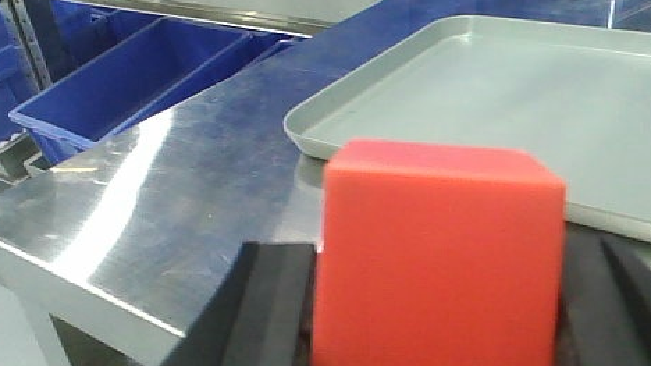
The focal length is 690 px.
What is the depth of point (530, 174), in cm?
9.9
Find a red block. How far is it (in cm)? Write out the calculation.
Pixel: (441, 260)
Edge pixels: (318, 269), (558, 287)
Span in the image = sqrt((558 - 318)**2 + (287 - 269)**2) = 241 px
Physical span ~ 3.4 cm
Distance from the camera = focal length * physical span / span in the image = 690 * 3.4 / 241 = 9.7 cm
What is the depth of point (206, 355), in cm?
8.4
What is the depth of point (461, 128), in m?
0.438
